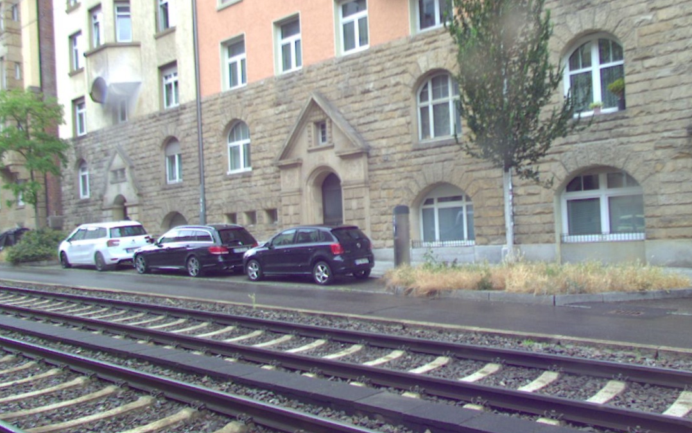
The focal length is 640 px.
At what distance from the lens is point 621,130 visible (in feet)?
49.6

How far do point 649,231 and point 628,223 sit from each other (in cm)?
98

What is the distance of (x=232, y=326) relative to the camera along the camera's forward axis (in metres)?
10.1

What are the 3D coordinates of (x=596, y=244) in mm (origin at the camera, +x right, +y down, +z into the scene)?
(6223, 681, 15772)

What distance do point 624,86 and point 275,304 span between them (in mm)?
9647

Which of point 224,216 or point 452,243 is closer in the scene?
point 452,243

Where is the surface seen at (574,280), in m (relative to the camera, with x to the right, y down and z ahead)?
(4.19, 1.13, 11.58)

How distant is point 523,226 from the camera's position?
16795 mm

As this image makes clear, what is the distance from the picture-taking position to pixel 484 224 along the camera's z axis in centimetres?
1760

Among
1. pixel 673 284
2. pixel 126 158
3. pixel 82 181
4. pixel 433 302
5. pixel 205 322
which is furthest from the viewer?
pixel 82 181

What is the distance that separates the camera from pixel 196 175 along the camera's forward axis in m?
26.7

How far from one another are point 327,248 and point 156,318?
5.10 metres

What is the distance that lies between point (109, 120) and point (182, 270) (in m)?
15.3

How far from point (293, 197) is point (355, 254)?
730cm

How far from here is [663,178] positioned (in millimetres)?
14442

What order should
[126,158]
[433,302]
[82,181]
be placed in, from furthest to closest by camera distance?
[82,181]
[126,158]
[433,302]

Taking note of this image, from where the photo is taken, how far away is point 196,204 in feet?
87.7

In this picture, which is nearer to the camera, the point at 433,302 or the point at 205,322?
the point at 205,322

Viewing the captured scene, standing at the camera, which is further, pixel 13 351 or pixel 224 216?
pixel 224 216

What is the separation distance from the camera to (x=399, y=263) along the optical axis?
16609 millimetres

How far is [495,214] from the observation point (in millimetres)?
17366

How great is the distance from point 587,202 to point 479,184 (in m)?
2.89

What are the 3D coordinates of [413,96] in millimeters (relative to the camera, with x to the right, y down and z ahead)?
(2061, -3518, 19378)
